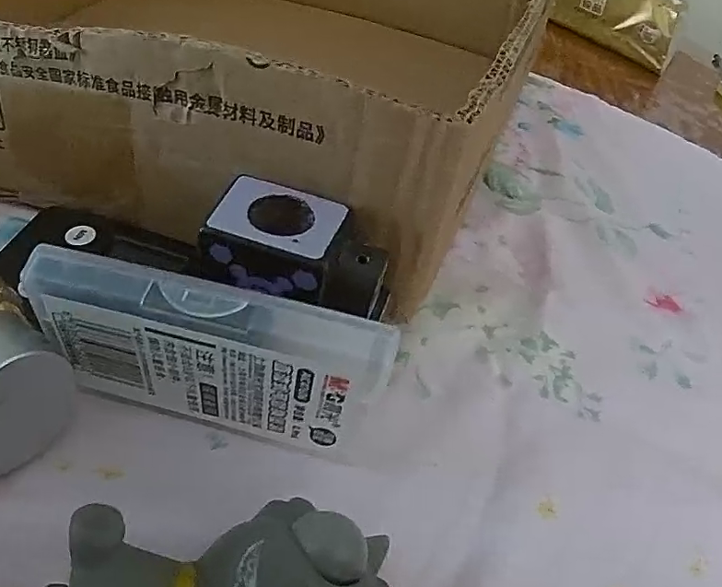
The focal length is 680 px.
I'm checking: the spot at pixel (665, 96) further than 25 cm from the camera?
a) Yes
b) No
a

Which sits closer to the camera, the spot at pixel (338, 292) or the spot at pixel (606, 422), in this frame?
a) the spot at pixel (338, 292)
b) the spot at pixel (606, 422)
a

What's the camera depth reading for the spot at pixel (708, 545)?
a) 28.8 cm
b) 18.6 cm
b

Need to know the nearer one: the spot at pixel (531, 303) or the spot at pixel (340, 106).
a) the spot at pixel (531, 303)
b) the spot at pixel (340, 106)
b

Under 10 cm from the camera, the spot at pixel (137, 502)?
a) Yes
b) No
b

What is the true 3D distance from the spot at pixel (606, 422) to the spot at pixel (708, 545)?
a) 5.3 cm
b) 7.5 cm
a

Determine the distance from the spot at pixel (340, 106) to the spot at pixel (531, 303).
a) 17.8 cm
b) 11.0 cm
b

